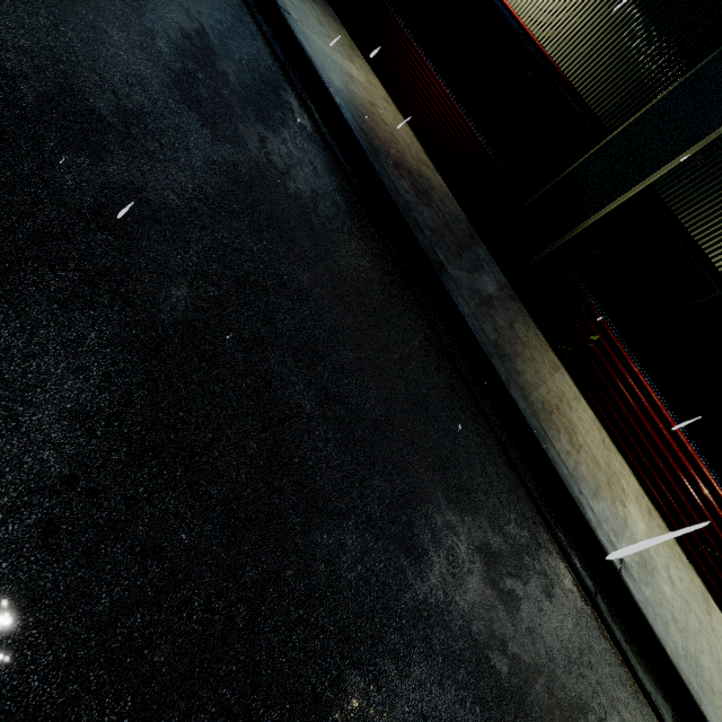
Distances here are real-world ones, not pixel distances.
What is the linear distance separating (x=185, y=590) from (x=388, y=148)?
6402 mm

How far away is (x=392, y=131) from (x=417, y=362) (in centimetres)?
505

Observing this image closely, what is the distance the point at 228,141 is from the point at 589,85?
6.34 m

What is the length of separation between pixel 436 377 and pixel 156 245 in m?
2.82

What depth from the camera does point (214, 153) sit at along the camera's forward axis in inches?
128

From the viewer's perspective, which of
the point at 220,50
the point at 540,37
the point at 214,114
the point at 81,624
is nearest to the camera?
the point at 81,624

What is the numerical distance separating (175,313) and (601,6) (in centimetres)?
831

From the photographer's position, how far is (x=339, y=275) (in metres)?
3.64

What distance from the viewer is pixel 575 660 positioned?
3.16 m

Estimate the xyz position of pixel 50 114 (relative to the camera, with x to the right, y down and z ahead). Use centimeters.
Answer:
(-200, -159, 233)

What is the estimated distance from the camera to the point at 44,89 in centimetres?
239

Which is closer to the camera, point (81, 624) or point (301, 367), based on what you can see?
point (81, 624)

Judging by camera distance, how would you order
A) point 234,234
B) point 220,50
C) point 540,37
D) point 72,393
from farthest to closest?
1. point 540,37
2. point 220,50
3. point 234,234
4. point 72,393

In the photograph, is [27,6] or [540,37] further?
[540,37]

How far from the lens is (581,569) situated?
3.85 meters

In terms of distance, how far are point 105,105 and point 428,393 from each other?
11.6ft

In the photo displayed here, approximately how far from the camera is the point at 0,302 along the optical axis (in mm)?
1667

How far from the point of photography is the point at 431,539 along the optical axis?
2.73 m

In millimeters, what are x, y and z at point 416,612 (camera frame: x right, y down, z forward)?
(361, 1624, 2336)

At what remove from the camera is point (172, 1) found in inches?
161

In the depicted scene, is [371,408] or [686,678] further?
[686,678]

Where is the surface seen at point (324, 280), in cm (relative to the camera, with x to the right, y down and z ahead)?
(-35, -77, 343)

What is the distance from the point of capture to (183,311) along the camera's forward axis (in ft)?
7.45
